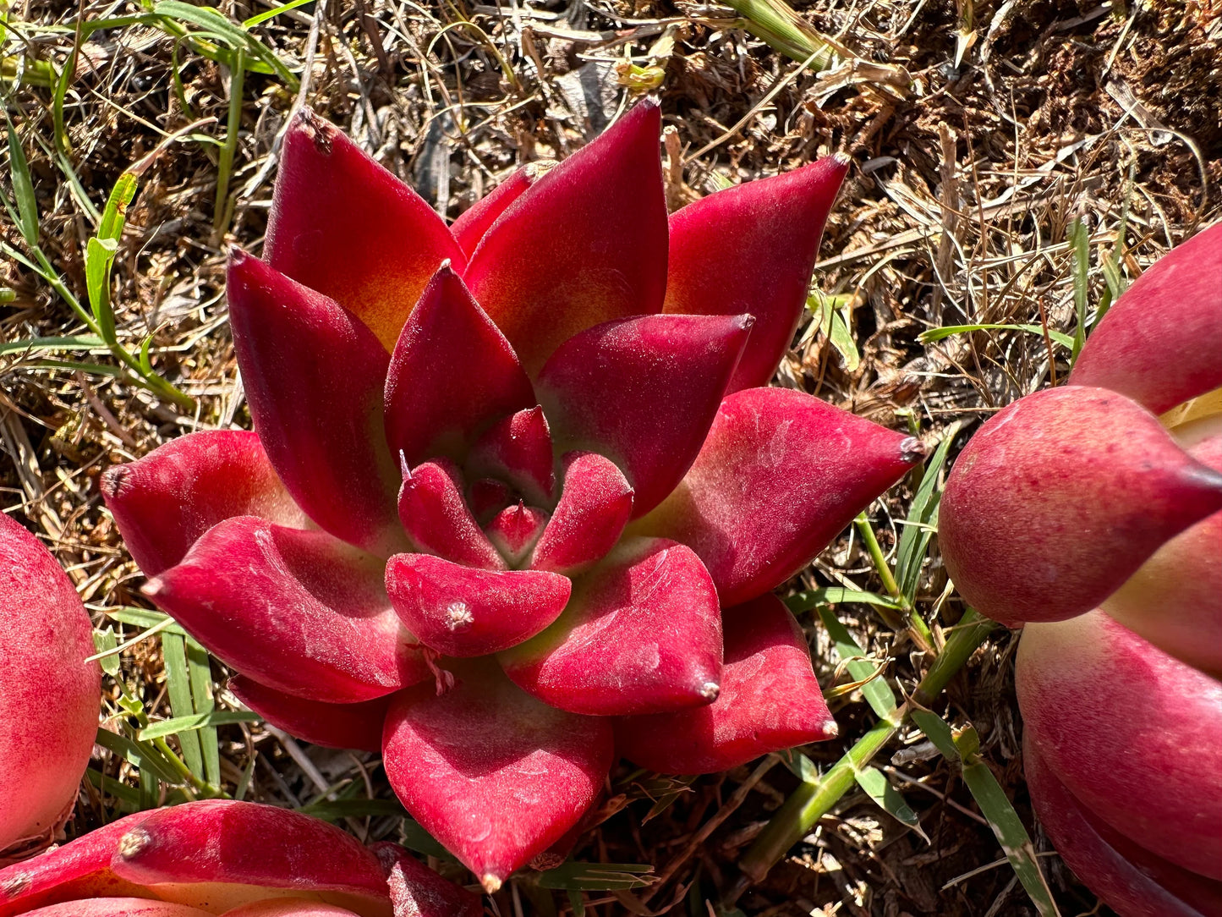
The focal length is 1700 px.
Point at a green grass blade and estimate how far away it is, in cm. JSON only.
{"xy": [205, 705], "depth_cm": 28.0}
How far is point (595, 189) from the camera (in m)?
0.23
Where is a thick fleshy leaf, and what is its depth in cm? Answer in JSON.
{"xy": [316, 401], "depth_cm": 23.7}
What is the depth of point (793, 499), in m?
0.23
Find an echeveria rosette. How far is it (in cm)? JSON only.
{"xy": [512, 480], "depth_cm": 25.3}
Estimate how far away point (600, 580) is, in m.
0.24
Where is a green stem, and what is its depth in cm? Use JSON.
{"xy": [853, 760], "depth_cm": 26.8}
